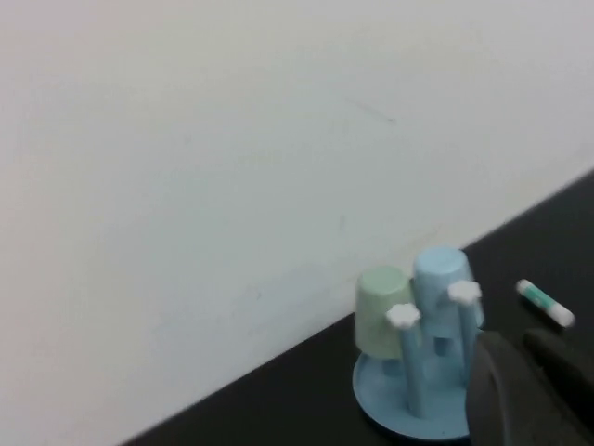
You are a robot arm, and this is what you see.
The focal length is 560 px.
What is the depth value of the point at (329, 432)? 0.653 meters
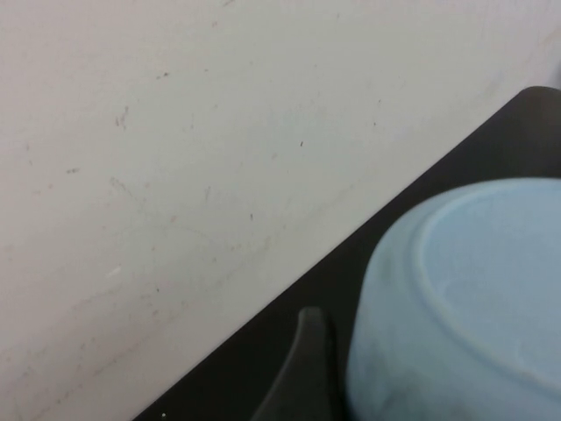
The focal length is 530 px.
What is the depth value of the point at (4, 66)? 0.160 meters
